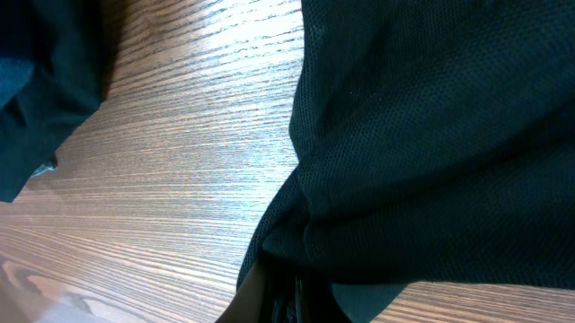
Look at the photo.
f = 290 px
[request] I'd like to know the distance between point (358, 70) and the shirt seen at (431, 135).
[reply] 0.032 meters
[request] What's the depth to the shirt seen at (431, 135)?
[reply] 0.088 meters
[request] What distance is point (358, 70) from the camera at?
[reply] 0.098 meters
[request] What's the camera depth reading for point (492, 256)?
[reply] 0.089 meters
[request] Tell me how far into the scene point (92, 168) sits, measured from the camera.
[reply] 0.199 meters
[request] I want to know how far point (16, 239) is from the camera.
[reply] 0.342 meters
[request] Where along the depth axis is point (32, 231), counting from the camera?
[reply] 0.309 meters
